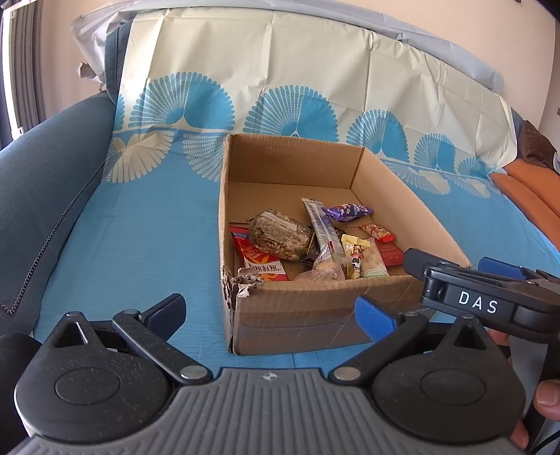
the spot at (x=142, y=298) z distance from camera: 30.5 cm
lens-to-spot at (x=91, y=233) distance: 37.5 cm
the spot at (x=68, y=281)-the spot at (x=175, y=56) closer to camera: the spot at (x=68, y=281)
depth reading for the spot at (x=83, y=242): 35.7 cm
